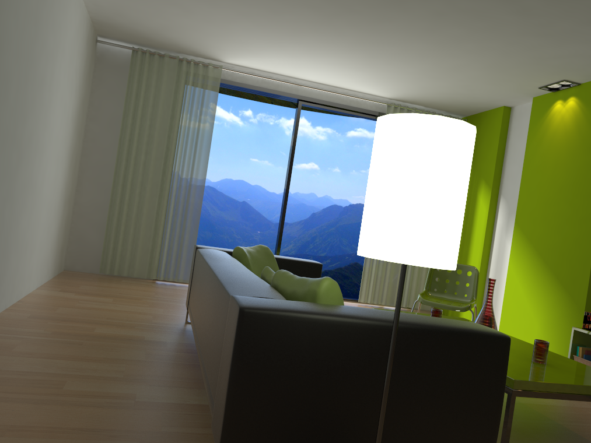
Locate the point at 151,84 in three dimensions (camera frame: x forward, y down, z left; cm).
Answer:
(584, -155, 162)

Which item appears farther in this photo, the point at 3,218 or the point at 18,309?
the point at 18,309

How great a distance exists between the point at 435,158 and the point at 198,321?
1.99 metres

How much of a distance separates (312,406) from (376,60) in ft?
13.8

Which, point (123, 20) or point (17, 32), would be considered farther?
point (123, 20)

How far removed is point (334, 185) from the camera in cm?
1273

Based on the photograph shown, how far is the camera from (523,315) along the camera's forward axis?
5.29 meters

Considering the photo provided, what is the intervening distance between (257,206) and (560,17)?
942cm

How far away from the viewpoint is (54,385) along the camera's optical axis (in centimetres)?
240

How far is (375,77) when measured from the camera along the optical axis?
5.73 m

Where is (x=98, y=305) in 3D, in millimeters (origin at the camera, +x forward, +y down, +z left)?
(4267, 691, 1622)

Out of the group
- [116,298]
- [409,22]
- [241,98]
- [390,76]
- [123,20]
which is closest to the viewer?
[409,22]

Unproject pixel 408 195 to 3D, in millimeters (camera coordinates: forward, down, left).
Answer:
(1354, -68, -295)

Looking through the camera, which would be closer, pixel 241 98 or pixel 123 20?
pixel 123 20

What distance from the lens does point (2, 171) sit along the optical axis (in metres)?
3.16

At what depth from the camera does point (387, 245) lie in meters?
1.37

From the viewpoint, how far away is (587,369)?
284 centimetres

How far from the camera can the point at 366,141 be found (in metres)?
12.7

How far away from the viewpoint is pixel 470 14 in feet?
12.7

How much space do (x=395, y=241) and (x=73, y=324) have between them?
2875mm

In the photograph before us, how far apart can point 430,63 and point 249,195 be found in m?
7.96

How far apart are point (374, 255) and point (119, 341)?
2.40m

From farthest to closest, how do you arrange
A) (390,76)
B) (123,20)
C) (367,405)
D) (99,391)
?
(390,76), (123,20), (99,391), (367,405)
